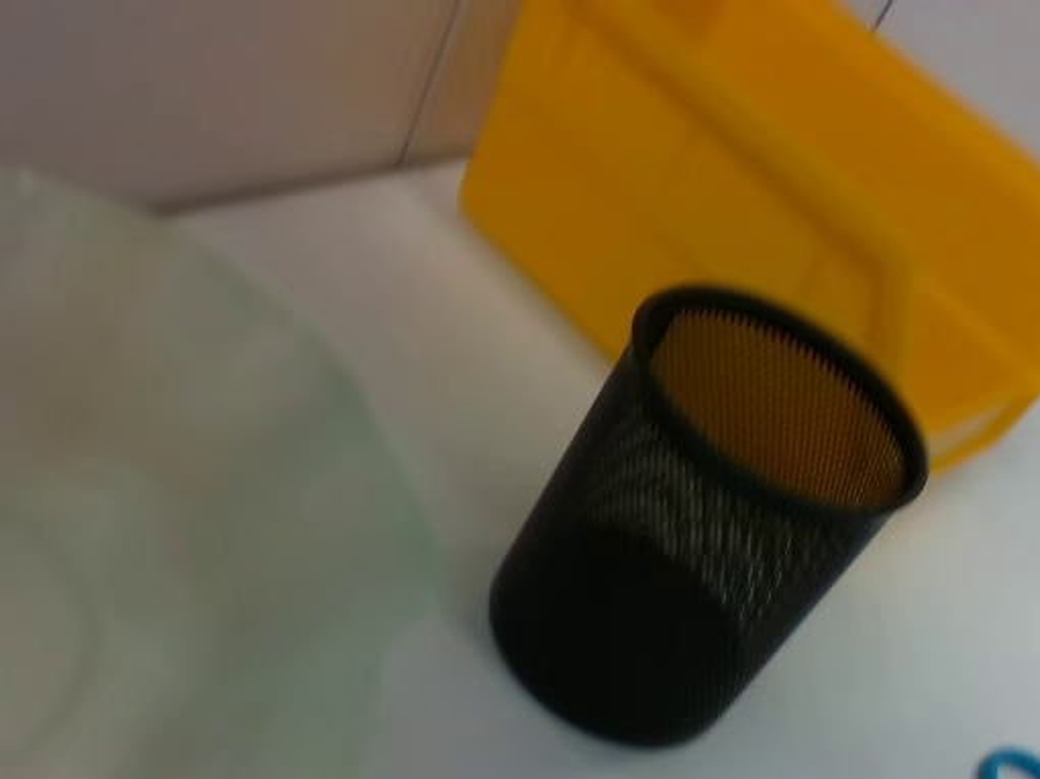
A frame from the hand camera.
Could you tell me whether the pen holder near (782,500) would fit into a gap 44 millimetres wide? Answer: No.
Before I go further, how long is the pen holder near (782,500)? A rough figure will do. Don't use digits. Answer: One hundred twenty-seven millimetres.
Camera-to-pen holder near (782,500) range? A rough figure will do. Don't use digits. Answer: Two hundred eighty-one millimetres.
